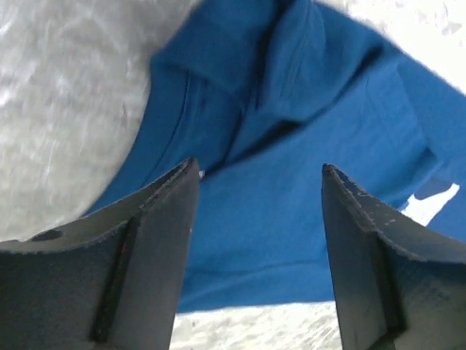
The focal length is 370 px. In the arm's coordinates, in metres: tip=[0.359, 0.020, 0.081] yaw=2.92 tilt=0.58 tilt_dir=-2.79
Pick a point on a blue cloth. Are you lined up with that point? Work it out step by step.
Blue cloth: at (274, 87)
Where the gripper would land: (206, 101)
Offset right in the picture ≈ 0.028 m
Offset up in the picture ≈ 0.013 m
Picture right, in the arm's axes = (cos(yaw), sin(yaw)) = (cos(2.92), sin(2.92)) = (-0.976, 0.220)
Picture up, in the arm's axes = (-sin(yaw), cos(yaw)) = (-0.220, -0.976)
Move = offset right × picture right + offset up × picture up = 0.028 × (-0.976, 0.220) + 0.013 × (-0.220, -0.976) = (-0.030, -0.007) m
Target = tip + move = (0.359, 0.020) + (-0.030, -0.007) = (0.329, 0.013) m
Distance to move = √((-0.030)² + (-0.007)²) = 0.031 m
Lined up (within 0.02 m)? 0.031 ≥ 0.02, so no
